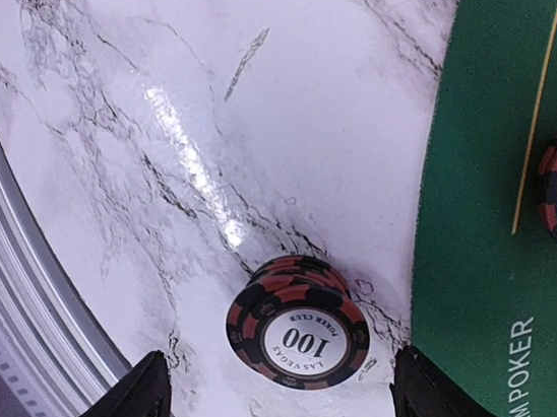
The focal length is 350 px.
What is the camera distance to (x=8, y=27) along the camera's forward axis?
0.399 ft

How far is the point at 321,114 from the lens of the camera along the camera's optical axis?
4.34 inches

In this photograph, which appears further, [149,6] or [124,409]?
[149,6]

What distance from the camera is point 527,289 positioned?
0.109 m

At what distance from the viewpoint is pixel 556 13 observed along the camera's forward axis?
85 millimetres

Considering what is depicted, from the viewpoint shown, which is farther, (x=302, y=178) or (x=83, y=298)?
(x=83, y=298)

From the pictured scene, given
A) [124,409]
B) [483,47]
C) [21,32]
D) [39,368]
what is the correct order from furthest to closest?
1. [39,368]
2. [21,32]
3. [483,47]
4. [124,409]

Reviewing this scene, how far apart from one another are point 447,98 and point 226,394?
0.148m

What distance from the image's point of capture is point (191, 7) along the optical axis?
108 mm

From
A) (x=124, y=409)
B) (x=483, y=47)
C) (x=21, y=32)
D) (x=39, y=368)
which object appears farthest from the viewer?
(x=39, y=368)

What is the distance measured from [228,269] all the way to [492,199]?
98mm

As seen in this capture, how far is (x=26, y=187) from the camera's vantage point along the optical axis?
0.136 metres

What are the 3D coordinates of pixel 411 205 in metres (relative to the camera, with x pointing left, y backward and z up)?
(-0.044, -0.112, 0.001)

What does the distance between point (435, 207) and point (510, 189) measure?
29 millimetres

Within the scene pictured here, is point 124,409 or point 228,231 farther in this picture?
point 228,231

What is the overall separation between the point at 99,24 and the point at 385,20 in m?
0.110

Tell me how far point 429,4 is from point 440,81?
0.090 ft

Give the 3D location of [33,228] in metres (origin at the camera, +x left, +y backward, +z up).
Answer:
(0.119, -0.142, -0.011)

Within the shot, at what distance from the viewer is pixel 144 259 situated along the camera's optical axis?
0.435ft

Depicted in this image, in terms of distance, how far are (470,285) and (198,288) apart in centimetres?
10.2

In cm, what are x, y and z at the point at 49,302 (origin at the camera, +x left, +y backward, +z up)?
(11.9, -15.1, -5.0)

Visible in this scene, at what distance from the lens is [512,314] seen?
0.112m

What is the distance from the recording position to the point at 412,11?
0.098 meters
